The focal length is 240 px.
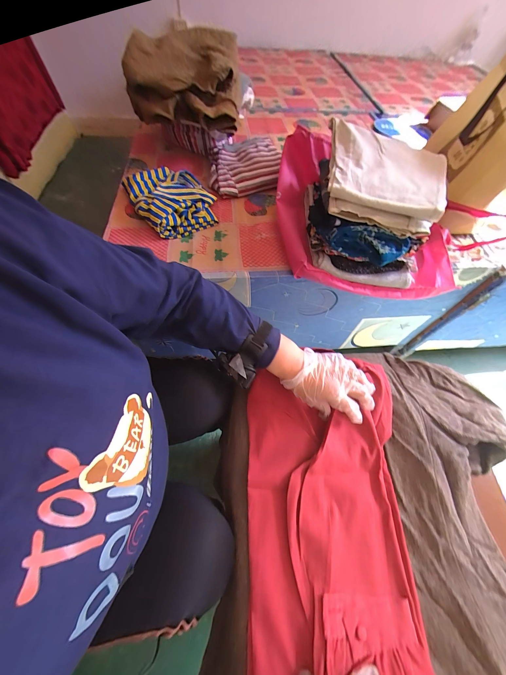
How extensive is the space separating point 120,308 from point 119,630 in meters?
0.38

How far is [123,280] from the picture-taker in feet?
0.87

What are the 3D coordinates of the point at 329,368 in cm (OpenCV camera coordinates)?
(12.8, 5.1, 40.4)

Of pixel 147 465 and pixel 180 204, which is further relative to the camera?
pixel 180 204

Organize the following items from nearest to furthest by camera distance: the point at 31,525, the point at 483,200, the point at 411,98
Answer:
the point at 31,525
the point at 483,200
the point at 411,98

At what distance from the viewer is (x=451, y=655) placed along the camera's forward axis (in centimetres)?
32.1

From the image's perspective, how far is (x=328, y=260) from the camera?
0.51 m

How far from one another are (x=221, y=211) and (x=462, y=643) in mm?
894

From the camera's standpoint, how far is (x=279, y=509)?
377mm

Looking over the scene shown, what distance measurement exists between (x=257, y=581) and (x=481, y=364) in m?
1.18

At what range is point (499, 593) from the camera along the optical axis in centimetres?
34.3

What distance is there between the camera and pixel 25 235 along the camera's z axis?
18.2 centimetres

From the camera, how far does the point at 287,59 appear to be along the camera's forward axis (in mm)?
1180

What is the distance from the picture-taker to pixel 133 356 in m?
0.28

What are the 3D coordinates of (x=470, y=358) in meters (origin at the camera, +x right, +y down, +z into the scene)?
(0.916, 0.087, 1.013)

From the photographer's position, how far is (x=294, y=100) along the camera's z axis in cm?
108.2

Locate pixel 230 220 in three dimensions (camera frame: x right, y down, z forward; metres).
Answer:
(-0.058, -0.303, 0.626)

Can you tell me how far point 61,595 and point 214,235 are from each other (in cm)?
61.7

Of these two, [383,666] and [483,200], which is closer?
[383,666]

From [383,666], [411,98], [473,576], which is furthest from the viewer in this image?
[411,98]

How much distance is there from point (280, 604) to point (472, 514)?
338mm

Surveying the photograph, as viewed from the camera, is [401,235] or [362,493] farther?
[401,235]

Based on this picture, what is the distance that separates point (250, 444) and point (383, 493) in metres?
0.23
